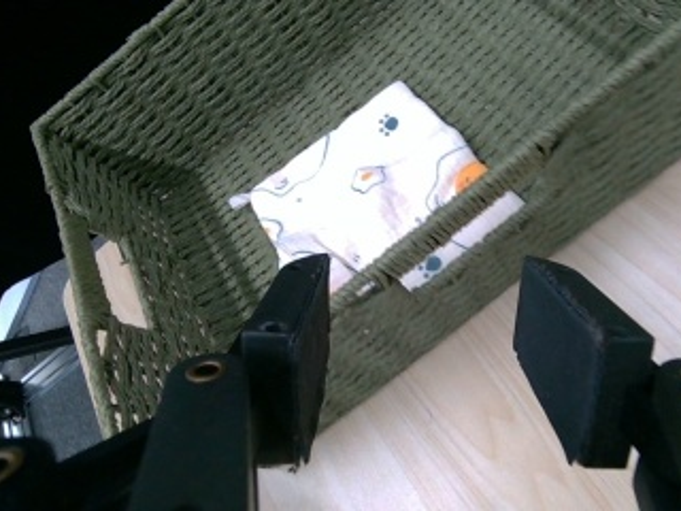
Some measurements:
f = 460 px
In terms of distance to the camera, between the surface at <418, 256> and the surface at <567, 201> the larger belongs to the surface at <567, 201>.
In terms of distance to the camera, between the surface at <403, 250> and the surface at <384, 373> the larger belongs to the surface at <384, 373>.
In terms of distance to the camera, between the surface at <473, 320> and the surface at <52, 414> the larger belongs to the surface at <52, 414>.
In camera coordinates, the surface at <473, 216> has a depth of 19 centimeters.
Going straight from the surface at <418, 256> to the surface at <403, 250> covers 1 centimeter.
